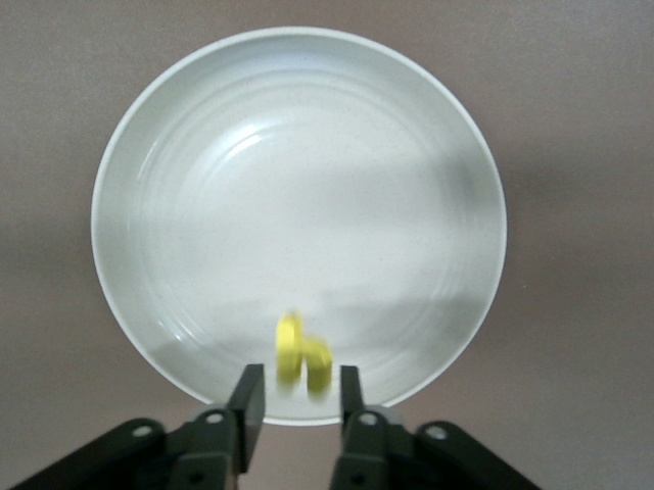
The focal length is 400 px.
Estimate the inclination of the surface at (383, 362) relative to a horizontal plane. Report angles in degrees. 26°
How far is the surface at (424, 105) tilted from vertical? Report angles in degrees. 54°
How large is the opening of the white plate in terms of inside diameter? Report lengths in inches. 7.6 inches
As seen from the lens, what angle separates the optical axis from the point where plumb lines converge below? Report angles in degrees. 16°
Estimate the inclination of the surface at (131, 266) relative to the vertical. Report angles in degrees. 54°
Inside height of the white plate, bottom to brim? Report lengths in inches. 0.8 inches
